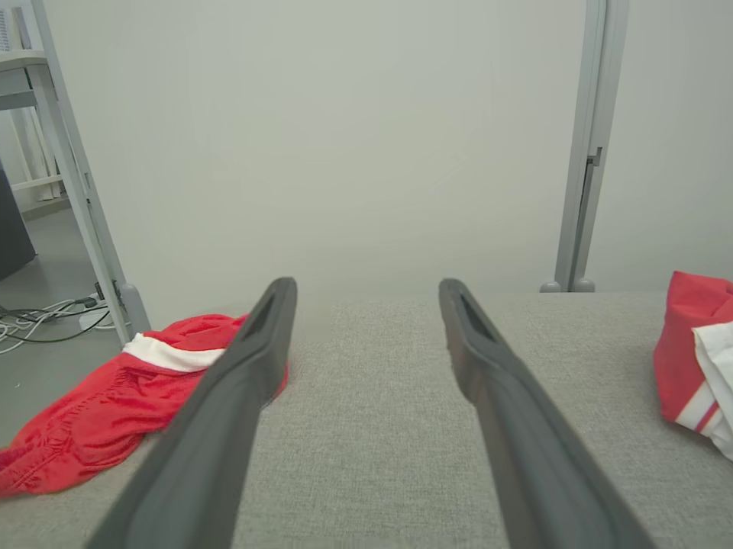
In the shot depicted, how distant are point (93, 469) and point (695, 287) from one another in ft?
1.510

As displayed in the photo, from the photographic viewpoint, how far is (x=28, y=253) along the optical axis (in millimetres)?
1780

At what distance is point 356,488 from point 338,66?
25.37 inches

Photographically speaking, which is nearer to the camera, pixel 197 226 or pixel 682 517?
pixel 682 517

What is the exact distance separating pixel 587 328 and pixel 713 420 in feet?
0.507

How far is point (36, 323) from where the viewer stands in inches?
48.86

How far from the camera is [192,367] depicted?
0.326m

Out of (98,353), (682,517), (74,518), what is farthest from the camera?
(98,353)

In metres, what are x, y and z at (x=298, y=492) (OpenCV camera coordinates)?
(-0.044, 0.141, 0.243)

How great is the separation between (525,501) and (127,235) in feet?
3.250

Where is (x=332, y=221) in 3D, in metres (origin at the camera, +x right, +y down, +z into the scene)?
(-0.069, -0.109, 0.766)

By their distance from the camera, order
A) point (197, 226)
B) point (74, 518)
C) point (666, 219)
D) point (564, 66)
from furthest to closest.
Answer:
point (197, 226)
point (666, 219)
point (564, 66)
point (74, 518)

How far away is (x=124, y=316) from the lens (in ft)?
3.474

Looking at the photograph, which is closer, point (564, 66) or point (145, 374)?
point (145, 374)

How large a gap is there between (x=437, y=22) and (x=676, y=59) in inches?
15.75

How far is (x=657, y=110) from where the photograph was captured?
60.2cm

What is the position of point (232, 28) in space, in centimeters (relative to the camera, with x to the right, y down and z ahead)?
(-23.5, -43.3, 64.1)

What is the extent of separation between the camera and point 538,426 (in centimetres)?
6.2

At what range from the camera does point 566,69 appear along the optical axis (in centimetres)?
59.2

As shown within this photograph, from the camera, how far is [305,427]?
291 millimetres

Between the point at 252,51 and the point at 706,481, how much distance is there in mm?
797

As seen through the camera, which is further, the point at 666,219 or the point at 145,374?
the point at 666,219

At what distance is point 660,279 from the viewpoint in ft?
2.363
